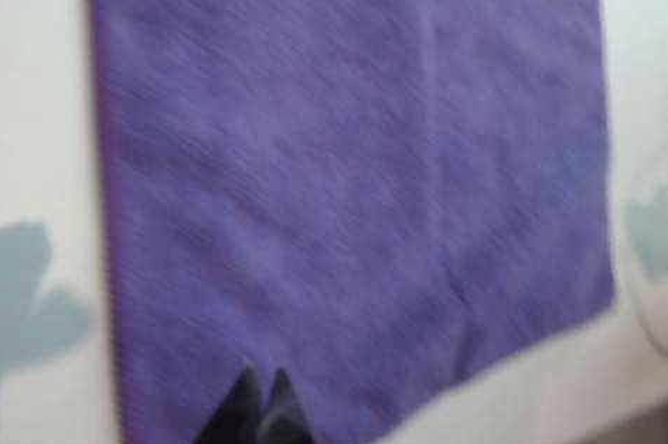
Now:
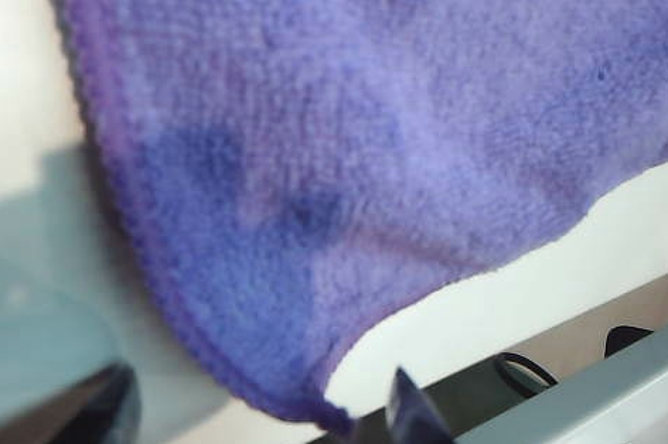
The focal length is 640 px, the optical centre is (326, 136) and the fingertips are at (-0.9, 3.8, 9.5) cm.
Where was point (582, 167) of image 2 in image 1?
[389, 389]
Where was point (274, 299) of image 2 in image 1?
out of view
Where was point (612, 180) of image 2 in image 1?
[416, 398]
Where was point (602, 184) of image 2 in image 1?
[405, 399]
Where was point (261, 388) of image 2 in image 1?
out of view
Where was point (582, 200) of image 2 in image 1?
[394, 410]
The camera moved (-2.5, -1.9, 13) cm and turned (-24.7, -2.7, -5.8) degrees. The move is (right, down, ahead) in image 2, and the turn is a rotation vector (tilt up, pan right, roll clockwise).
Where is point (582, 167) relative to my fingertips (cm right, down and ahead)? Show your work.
Same point in image 1: (389, 389)
Lens distortion: small
With the camera's turn undone = (389, 389) rotated by (24.7, 2.7, 5.8) degrees = (404, 108)
Parallax in x = 404 - 582 = -178 px
Pixels from centre = 404 - 326 = 78 px
Depth = (focal length · move right - pixels from centre · move ahead) / parallax = (640 · (-2.5) - 78 · 13) / (-178) = (-1600 - 1014) / (-178) = -2614 / (-178) = 14.7 cm
Right of the camera = (x - centre x) · depth / focal length = (582 - 326) · 14.7 / 640 = 5.9 cm
Down from the camera = (y - centre y) · depth / focal length = (167 - 136) · 14.7 / 640 = 0.7 cm
Offset = (right, down, depth) - fingertips = (5.9, 0.7, 14.7) - (-0.9, 3.8, 9.5) = (6.8, -3.1, 5.2) cm
Would closing now pinch that exact spot? no
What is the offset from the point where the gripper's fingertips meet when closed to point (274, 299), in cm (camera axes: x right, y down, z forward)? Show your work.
Same point in image 1: out of view, so can't triangulate
Depth by eye ≈ 11.6 cm
Right of the camera = (x - centre x) · depth / focal length = (274 - 326) · 11.6 / 640 = -0.9 cm
Down from the camera = (y - centre y) · depth / focal length = (299 - 136) · 11.6 / 640 = 3.0 cm
Offset = (right, down, depth) - fingertips = (-0.9, 3.0, 11.6) - (-0.9, 3.8, 9.5) = (0.0, -0.8, 2.1) cm
Would closing now pinch that exact spot? no
